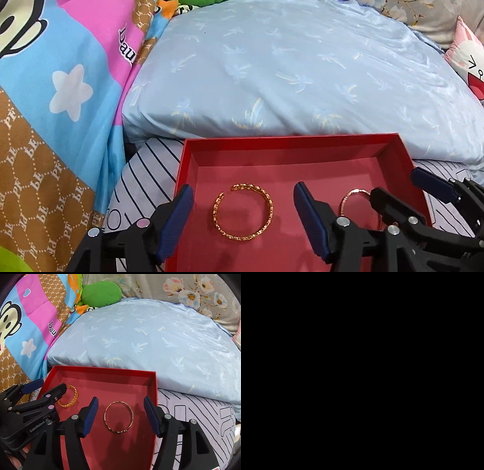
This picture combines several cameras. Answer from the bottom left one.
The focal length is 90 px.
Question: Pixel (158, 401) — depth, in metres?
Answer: 0.170

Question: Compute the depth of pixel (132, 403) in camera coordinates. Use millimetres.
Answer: 174

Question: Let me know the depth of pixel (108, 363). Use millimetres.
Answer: 196

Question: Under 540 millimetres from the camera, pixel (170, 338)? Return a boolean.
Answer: True

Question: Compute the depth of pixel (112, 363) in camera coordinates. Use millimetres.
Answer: 193

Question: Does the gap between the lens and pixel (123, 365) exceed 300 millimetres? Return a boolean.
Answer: False

